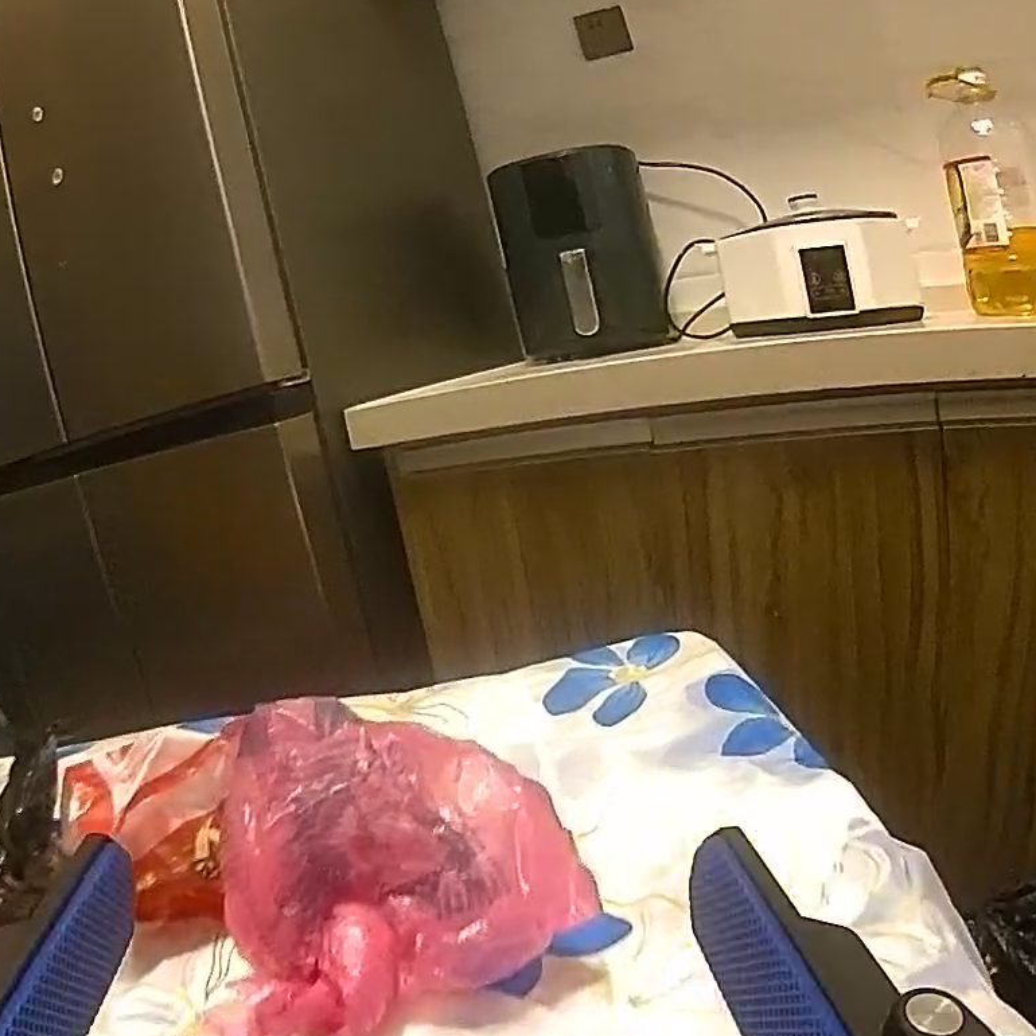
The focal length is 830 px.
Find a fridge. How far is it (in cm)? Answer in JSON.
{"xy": [193, 194], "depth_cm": 78.9}
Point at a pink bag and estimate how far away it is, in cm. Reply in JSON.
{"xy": [386, 861], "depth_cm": 23.4}
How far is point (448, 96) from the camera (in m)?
1.189
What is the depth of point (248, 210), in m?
0.808
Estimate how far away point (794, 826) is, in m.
0.301
